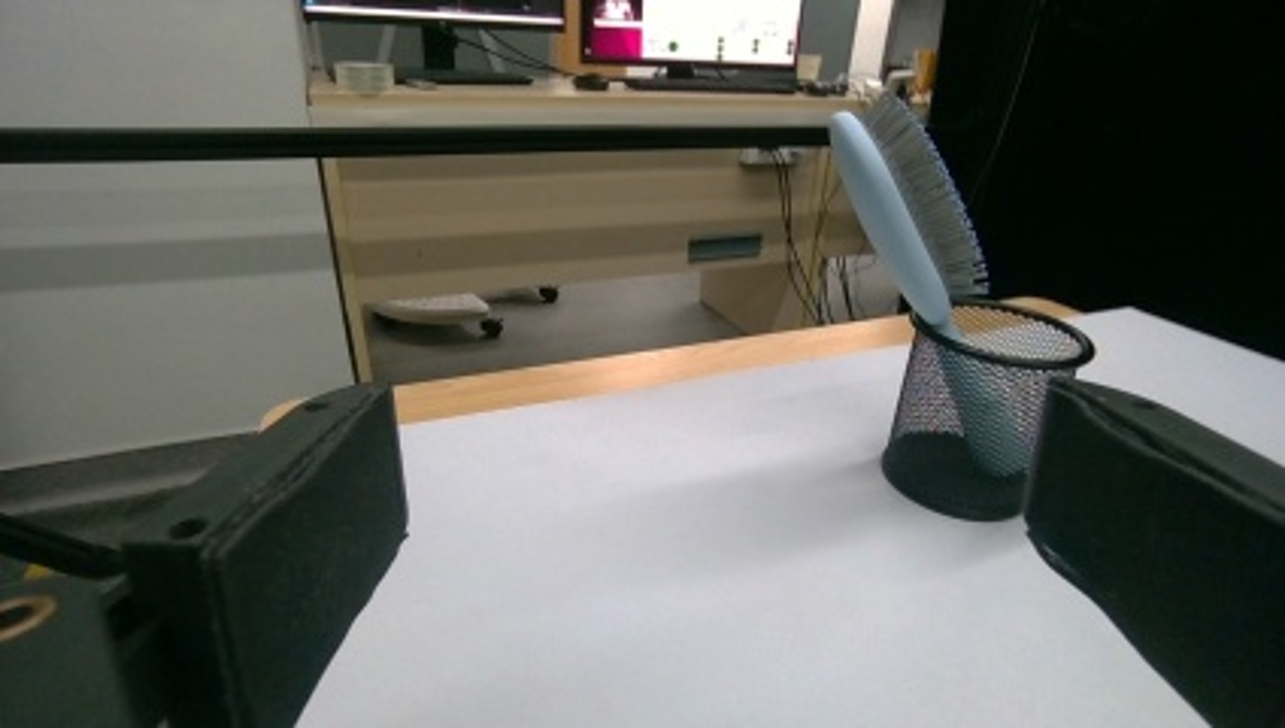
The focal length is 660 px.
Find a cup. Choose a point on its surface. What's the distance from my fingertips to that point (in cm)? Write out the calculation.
Where the fingertips would meet: pixel (700, 407), depth ≈ 11.4 cm
Cup: pixel (980, 374), depth ≈ 32.3 cm
Ahead = object depth − fingertip depth = 32.3 − 11.4 = 20.9 cm
Right of the fingertips ≈ 15.6 cm
Down from the fingertips ≈ -0.2 cm
Distance = √(ahead² + right² + down²) = √(20.9² + 15.6² + (-0.2)²) = 26.1 cm
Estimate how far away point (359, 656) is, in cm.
26.1
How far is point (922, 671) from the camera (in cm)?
26.6
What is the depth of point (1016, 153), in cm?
140.1
